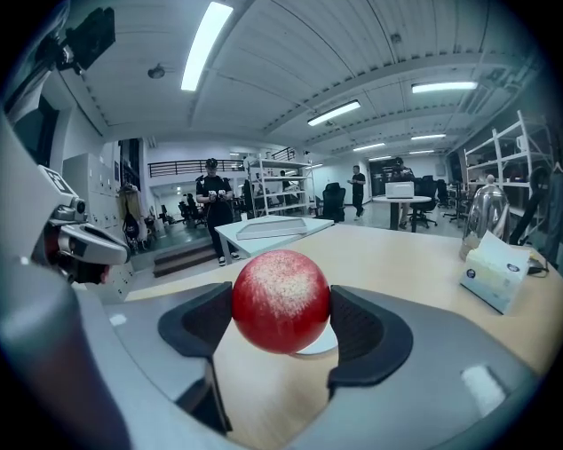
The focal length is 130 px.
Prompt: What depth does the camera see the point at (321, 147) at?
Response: Depth: 4.744 meters.

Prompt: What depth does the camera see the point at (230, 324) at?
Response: Depth: 0.201 meters.

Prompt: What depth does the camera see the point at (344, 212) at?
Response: Depth: 2.387 meters.

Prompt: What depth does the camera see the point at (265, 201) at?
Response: Depth: 2.994 meters.

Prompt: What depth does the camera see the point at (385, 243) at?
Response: Depth: 0.413 meters.

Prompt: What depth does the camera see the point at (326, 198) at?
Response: Depth: 2.700 meters.

